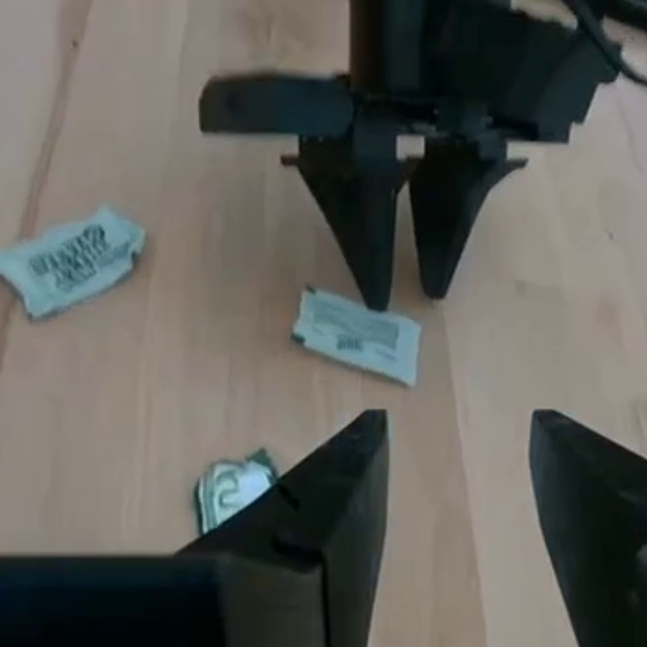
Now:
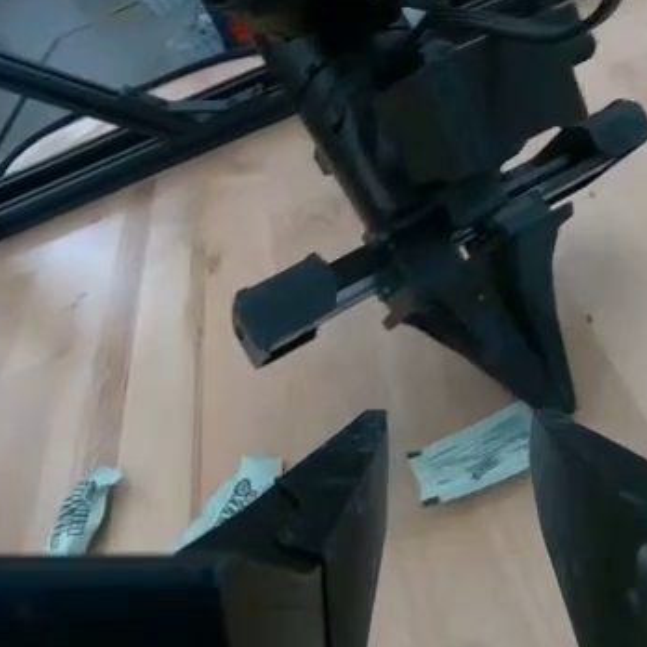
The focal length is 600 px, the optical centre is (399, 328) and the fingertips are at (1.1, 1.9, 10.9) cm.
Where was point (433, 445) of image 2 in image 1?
[323, 293]
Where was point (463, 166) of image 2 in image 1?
[505, 101]
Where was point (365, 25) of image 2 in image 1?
out of view
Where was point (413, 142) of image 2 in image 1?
[475, 57]
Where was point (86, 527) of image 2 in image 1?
out of view
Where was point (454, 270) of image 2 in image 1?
[393, 158]
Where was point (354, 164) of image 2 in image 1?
[384, 21]
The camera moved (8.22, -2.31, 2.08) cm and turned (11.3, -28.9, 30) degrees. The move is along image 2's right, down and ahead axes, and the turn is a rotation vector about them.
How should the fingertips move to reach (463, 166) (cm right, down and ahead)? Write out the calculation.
Match in image 1: (505, 101)
Lens distortion: small
With the camera's turn undone = (505, 101) rotated by (-11.3, 28.9, -30) degrees = (716, 88)
Disparity in x = 716 - 463 = 253 px
Pixels from centre = 716 - 399 = 317 px
Depth = (focal length * move right - pixels from centre * move ahead) / disparity = (600 * 8.22 - 317 * 2.08) / 253 = (4932 - 659.36) / 253 = 4272.64 / 253 = 16.9 cm
Right of the camera = (x - centre x) * depth / focal length = (463 - 399) * 16.9 / 600 = 1.8 cm
Down from the camera = (y - centre y) * depth / focal length = (166 - 328) * 16.9 / 600 = -4.6 cm
From the fingertips = (right, down, depth) - fingertips = (1.8, -4.6, 16.9) - (1.1, 1.9, 10.9) = (0.7, -6.5, 6.0) cm
If I closed now, would that point be between the fingertips? no
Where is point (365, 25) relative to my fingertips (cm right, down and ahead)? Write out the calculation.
Match in image 1: out of view, so can't triangulate
Estimated depth ~ 20.2 cm
Right of the camera = (x - centre x) * depth / focal length = (365 - 399) * 20.2 / 600 = -1.1 cm
Down from the camera = (y - centre y) * depth / focal length = (25 - 328) * 20.2 / 600 = -10.2 cm
From the fingertips = (right, down, depth) - fingertips = (-1.1, -10.2, 20.2) - (1.1, 1.9, 10.9) = (-2.2, -12.1, 9.3) cm
If I closed now, would that point be between the fingertips? no
